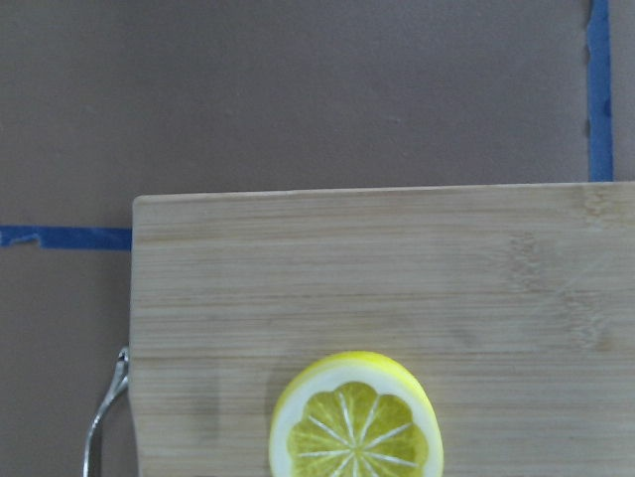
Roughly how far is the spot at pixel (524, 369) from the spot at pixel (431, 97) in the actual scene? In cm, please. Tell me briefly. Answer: It comes to 12.0 centimeters.
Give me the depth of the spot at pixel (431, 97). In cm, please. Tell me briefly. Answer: Close to 20.6 centimeters.
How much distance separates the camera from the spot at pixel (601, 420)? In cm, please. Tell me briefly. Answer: It's roughly 17.2 centimeters from the lens.
